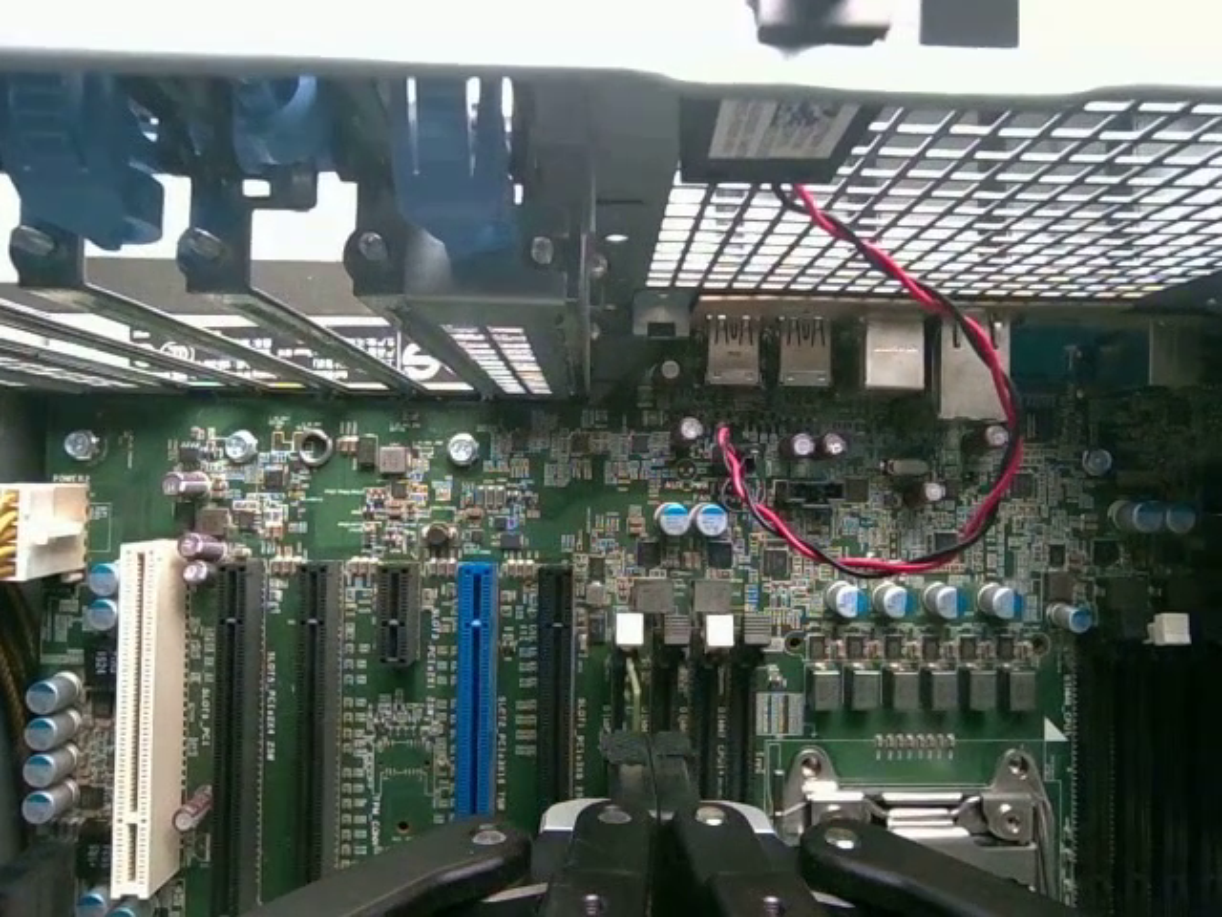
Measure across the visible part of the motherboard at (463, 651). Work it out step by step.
True size ≈ 27.8 cm
Edge pixels: (43, 659), (1080, 640)
Size in pixels = √((1080 - 43)² + (659 - 640)²) = 1037 px
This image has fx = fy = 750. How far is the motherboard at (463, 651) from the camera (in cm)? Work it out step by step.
Depth = focal length · true size / size in pixels = 750 · 27.8 / 1037 = 20.1 cm
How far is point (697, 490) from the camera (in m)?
0.202
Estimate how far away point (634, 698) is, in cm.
19.4
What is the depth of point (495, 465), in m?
0.201
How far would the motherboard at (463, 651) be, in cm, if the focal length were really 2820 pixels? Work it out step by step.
Depth = focal length · true size / size in pixels = 2820 · 27.8 / 1037 = 75.6 cm
